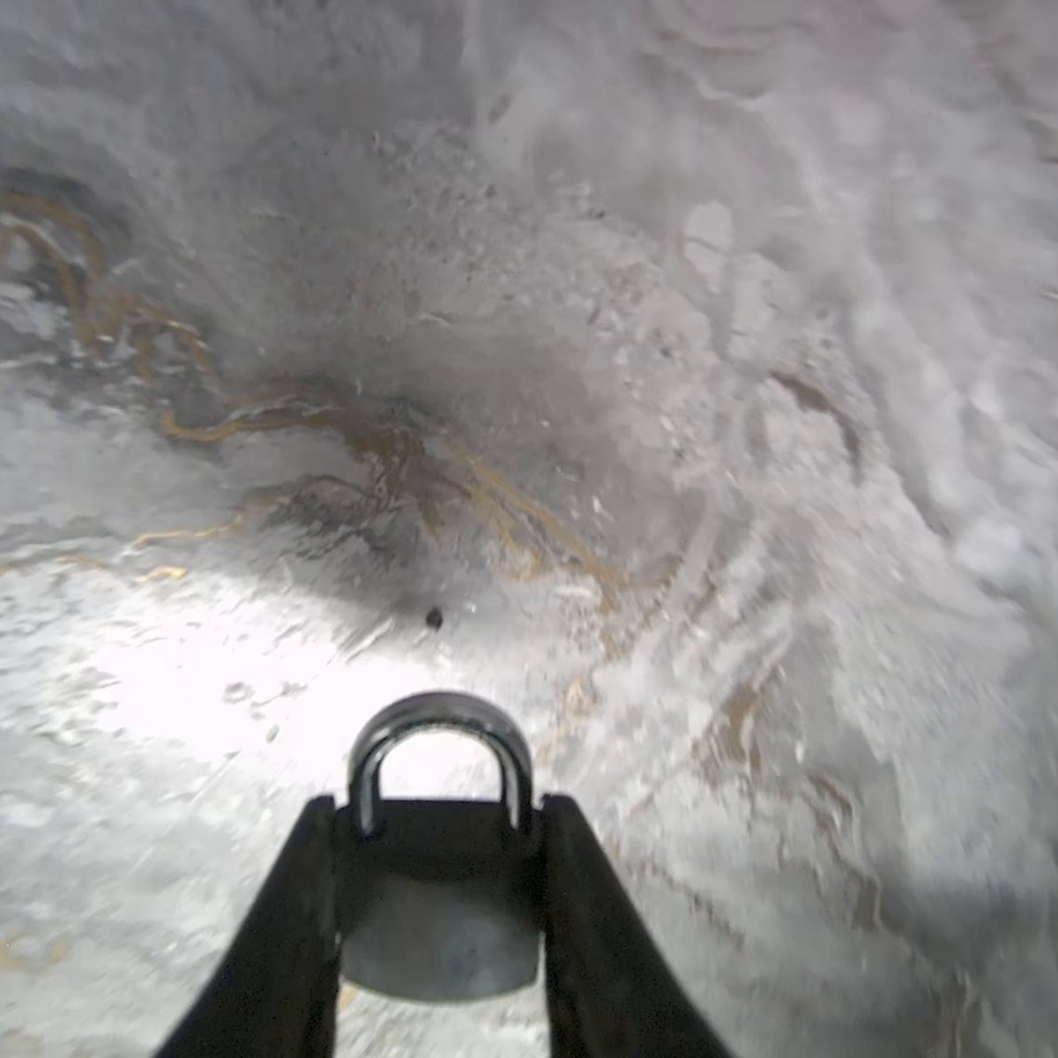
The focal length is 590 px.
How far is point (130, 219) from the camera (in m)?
0.100
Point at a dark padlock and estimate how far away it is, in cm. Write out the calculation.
Position in the image: (441, 883)
Endpoints: (433, 693), (442, 1001)
Apparent size = √((442 - 433)² + (1001 - 693)²) = 308 px
True size ≈ 4.6 cm
Distance from the camera = focal length · true size / apparent size = 590 · 4.6 / 308 = 8.8 cm
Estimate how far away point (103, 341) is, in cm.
10.4
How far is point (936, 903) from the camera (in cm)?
20.7
